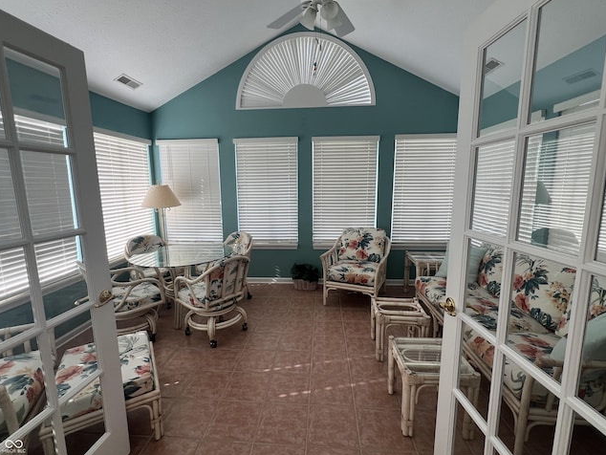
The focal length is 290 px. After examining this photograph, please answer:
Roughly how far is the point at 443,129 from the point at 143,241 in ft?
13.8

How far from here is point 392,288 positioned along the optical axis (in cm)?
424

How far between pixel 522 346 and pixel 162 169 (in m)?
4.57

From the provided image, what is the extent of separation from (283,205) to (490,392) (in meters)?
3.52

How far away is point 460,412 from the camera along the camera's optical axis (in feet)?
4.04

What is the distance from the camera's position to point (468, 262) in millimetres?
1187

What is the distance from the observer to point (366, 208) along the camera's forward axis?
424 centimetres

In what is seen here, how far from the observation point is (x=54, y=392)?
113 centimetres

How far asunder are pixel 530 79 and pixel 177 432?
2410mm

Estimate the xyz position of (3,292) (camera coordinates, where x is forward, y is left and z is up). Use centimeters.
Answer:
(99, 102, -22)

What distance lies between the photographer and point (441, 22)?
8.61ft

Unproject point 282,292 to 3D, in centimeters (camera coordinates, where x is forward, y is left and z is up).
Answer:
(407, 29, -91)

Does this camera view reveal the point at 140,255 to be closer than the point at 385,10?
No

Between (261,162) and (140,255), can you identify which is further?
(261,162)

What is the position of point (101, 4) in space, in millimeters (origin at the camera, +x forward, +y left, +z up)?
(2221, 1532, 1698)

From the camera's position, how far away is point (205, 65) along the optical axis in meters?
3.73

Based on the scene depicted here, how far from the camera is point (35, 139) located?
106cm

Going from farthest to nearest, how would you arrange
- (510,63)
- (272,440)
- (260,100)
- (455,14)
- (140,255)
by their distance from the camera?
(260,100), (140,255), (455,14), (272,440), (510,63)

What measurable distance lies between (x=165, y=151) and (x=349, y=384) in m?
3.90

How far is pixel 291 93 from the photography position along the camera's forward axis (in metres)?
4.00

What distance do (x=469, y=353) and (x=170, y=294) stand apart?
9.57 feet

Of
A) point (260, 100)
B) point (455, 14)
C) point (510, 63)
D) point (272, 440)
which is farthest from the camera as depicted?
point (260, 100)

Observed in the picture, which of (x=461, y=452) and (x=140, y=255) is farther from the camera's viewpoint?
(x=140, y=255)
